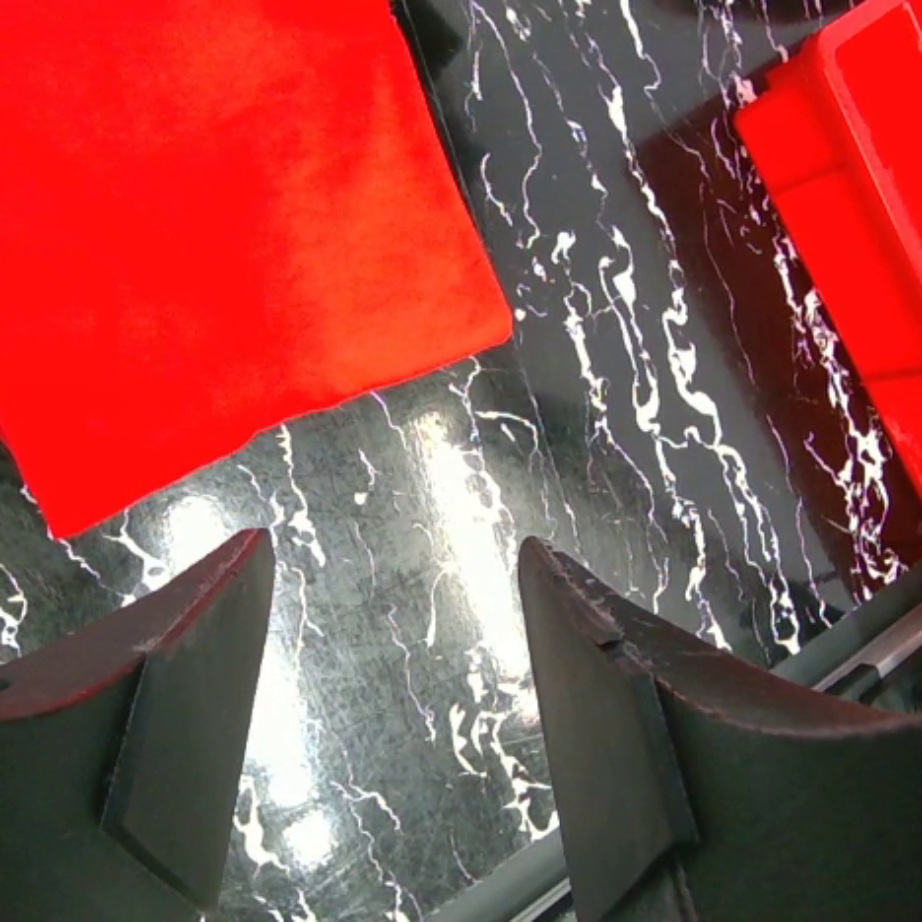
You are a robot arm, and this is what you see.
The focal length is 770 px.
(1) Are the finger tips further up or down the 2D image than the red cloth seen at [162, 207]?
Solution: Down
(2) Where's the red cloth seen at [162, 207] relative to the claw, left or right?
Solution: Left
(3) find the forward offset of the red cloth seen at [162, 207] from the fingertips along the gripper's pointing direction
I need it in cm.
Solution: About 18.6 cm
